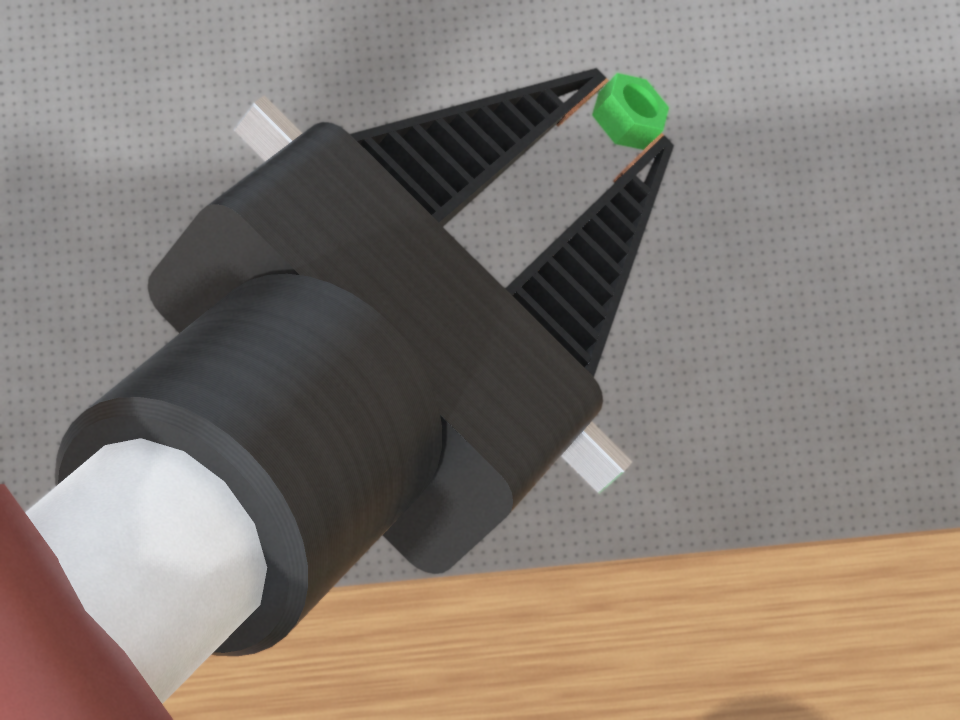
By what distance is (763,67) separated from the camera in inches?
73.76

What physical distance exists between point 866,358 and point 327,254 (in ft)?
4.290

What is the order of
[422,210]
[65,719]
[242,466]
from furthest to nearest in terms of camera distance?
[422,210], [242,466], [65,719]

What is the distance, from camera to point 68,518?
487mm

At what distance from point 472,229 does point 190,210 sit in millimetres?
220

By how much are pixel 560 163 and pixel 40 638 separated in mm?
1433

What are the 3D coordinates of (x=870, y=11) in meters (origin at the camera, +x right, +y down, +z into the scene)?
(0.308, -0.275, 1.881)

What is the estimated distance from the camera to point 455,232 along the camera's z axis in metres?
1.853

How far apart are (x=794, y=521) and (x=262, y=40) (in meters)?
0.560

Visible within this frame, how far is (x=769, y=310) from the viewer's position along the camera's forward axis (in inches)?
72.43

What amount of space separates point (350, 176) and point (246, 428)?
102 mm

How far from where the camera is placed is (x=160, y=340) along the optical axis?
6.039 ft

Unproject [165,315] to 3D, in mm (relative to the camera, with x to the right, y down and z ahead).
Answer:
(-77, -11, 586)

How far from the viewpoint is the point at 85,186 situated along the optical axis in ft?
6.111

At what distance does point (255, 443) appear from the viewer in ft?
1.660

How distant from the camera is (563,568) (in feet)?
2.966

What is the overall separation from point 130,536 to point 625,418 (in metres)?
1.352

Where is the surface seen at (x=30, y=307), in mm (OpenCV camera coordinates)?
(-348, -41, 1846)

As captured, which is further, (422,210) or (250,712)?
(250,712)

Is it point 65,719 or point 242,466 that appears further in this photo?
point 242,466

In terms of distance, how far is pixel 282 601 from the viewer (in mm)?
516

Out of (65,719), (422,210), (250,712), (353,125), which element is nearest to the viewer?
(65,719)

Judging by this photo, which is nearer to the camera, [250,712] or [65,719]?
[65,719]
